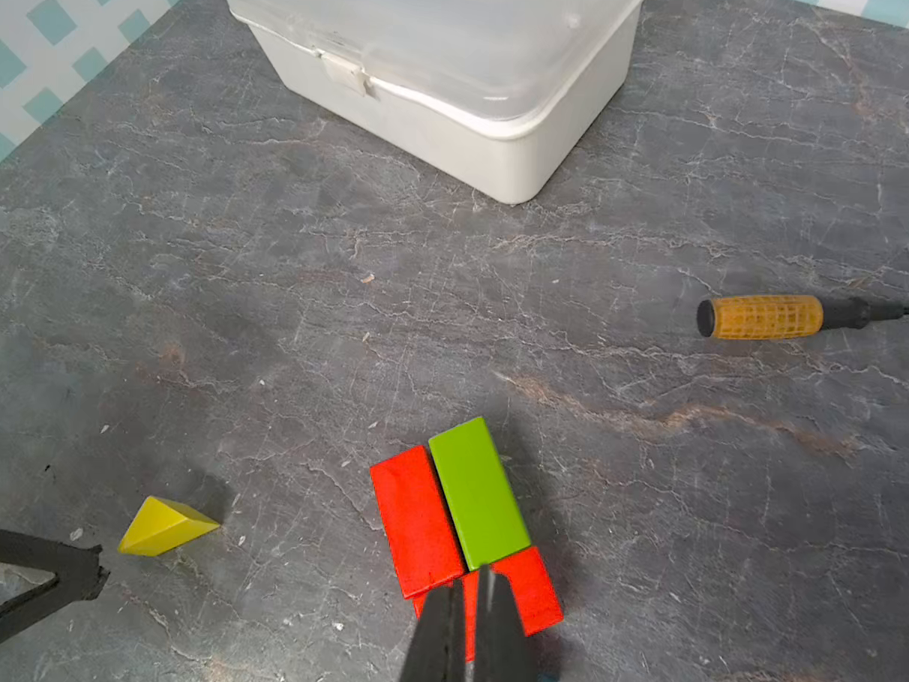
Q1. What gripper opening do I need for the green block located at <487, 518> in cm?
A1. 3 centimetres

Q2. What's the depth to the green block located at <487, 518>?
[A] 12 centimetres
[B] 23 centimetres
A2. [B] 23 centimetres

